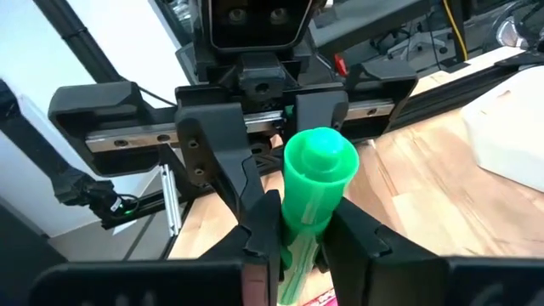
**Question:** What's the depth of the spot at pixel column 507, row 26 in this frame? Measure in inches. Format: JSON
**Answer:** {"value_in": 58}

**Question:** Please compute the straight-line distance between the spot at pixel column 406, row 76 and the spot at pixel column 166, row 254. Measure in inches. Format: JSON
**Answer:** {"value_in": 20}

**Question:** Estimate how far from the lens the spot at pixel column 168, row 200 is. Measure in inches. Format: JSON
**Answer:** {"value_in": 22}

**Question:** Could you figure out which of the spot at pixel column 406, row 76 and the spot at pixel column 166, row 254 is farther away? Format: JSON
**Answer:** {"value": "spot at pixel column 166, row 254"}

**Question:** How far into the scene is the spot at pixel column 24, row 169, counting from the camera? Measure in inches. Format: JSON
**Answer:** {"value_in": 91}

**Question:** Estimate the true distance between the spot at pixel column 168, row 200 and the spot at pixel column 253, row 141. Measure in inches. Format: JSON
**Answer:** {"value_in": 18}

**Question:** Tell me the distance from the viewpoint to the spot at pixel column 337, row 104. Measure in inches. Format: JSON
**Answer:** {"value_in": 5}

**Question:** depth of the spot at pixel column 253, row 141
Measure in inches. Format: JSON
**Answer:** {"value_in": 7}

